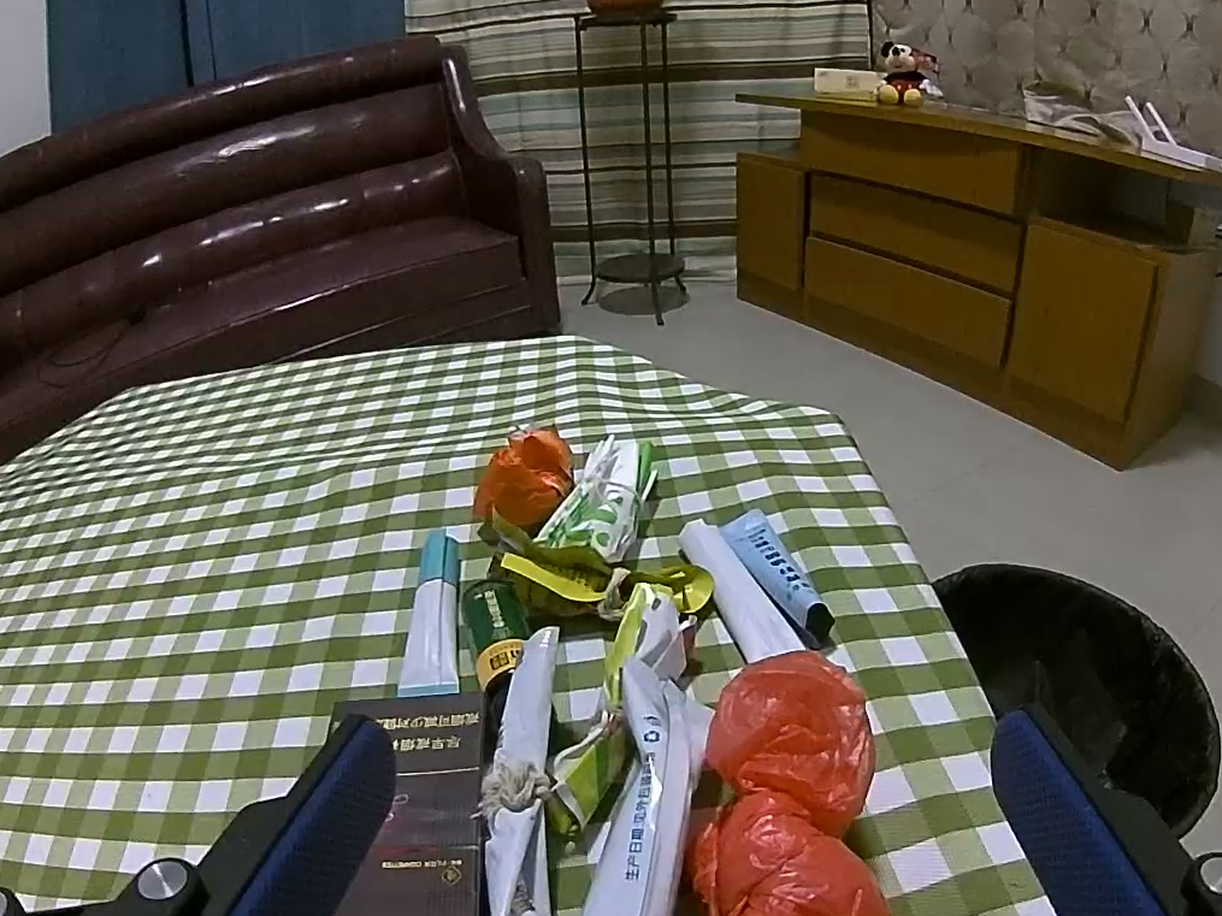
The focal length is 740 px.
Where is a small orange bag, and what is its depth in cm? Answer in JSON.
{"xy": [525, 478], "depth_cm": 30.9}
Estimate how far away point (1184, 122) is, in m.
1.296
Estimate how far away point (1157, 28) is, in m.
1.236
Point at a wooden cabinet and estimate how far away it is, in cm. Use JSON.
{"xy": [983, 261], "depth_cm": 149.7}
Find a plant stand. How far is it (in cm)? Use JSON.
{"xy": [643, 267], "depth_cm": 220.9}
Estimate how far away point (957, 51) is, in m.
1.758
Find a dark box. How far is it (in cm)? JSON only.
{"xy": [414, 826], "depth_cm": 18.0}
